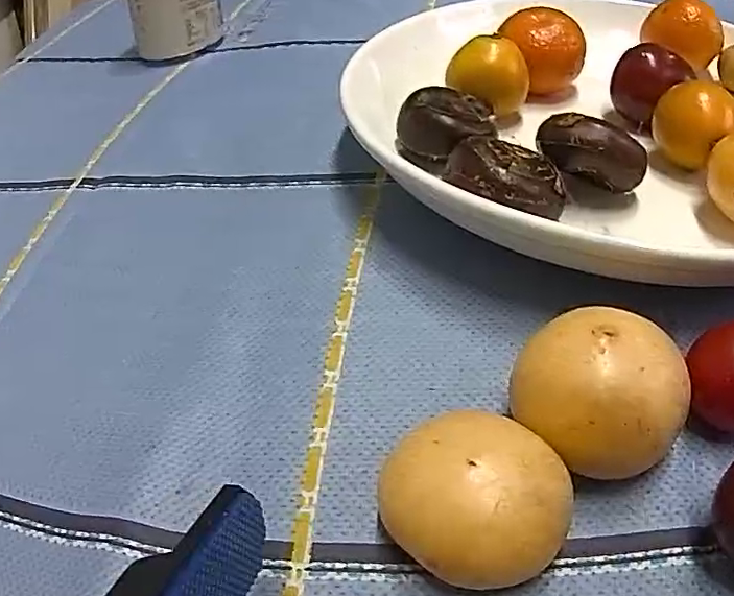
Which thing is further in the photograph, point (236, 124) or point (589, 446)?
point (236, 124)

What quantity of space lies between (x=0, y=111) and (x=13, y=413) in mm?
278

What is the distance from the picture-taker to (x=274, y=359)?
0.202 meters

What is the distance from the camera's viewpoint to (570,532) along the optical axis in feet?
0.482

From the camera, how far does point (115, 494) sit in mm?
171

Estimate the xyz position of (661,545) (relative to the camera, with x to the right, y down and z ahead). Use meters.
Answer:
(0.071, 0.063, 0.140)

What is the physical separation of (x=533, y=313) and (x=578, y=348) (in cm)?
5.8

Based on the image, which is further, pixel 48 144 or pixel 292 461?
pixel 48 144

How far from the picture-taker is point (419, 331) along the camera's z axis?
8.04 inches

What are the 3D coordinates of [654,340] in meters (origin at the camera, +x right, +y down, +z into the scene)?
(0.070, 0.011, 0.145)

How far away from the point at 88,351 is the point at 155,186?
0.100 metres

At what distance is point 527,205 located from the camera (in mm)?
200

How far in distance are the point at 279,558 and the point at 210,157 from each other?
206 millimetres

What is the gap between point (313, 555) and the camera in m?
0.153

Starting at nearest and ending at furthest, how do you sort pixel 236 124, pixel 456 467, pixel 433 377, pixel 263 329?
pixel 456 467 → pixel 433 377 → pixel 263 329 → pixel 236 124

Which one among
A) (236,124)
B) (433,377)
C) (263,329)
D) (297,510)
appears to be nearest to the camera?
(297,510)

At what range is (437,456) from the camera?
0.452 feet

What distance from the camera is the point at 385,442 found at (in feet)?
0.574

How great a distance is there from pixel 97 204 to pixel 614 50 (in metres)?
0.290

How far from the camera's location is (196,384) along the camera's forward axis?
198 millimetres

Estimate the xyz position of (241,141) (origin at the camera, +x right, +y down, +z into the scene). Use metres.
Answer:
(-0.064, -0.076, 0.308)

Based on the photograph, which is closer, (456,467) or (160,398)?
(456,467)
